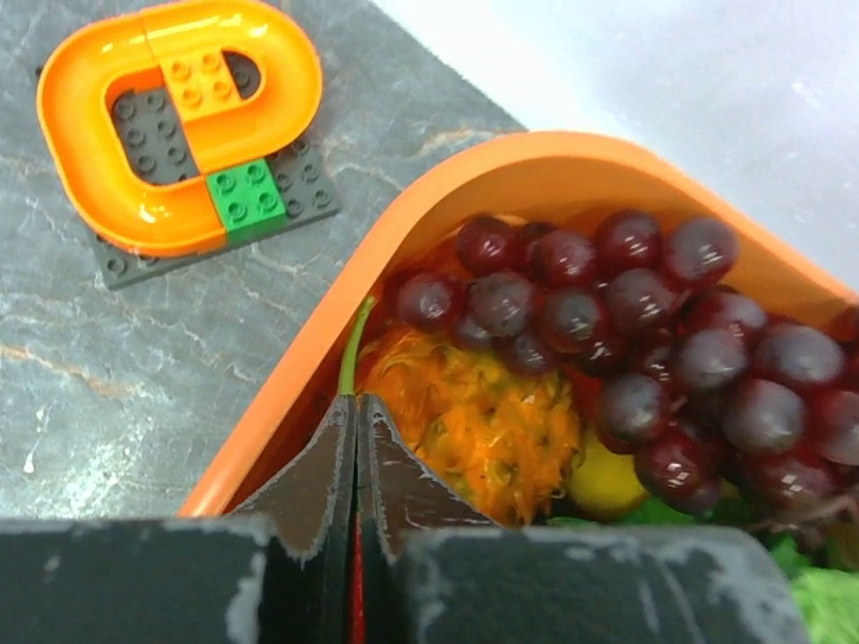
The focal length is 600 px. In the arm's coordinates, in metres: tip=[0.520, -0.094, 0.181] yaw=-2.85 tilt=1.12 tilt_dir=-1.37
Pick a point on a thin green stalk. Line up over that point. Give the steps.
Thin green stalk: at (371, 300)
Spot straight below the gripper: (296, 446)
Error right in the picture ≈ 0.007 m
Error up in the picture ≈ 0.033 m
Picture right, in the arm's axes = (cos(yaw), sin(yaw)) = (cos(-2.85), sin(-2.85)) = (-0.958, -0.287)
Picture up, in the arm's axes = (-sin(yaw), cos(yaw)) = (0.287, -0.958)
Move = error right · picture right + error up · picture up = 0.007 · (-0.958, -0.287) + 0.033 · (0.287, -0.958) = (0.003, -0.034) m
New position = tip + move = (0.520, -0.094) + (0.003, -0.034) = (0.523, -0.128) m
Length of the move = √(0.003² + (-0.034)²) = 0.034 m
Lined up before the move (within 0.02 m)? 0.034 ≥ 0.02, so no
